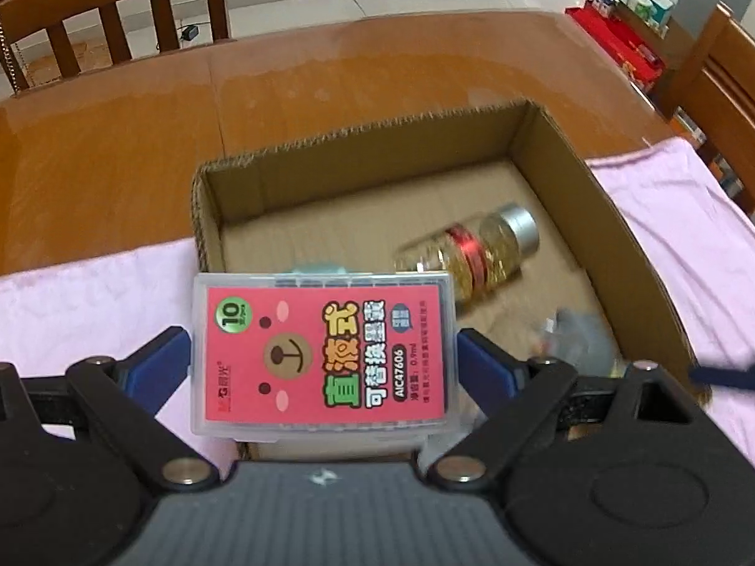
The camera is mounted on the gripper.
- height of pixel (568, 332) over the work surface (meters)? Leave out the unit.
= 0.057
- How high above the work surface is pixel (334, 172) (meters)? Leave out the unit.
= 0.040
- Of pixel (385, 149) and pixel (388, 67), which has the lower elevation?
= pixel (388, 67)
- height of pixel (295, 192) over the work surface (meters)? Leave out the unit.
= 0.030
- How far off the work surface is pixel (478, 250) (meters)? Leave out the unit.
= 0.059
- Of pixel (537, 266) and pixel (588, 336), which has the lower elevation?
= pixel (537, 266)
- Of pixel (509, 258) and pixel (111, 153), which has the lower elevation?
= pixel (111, 153)
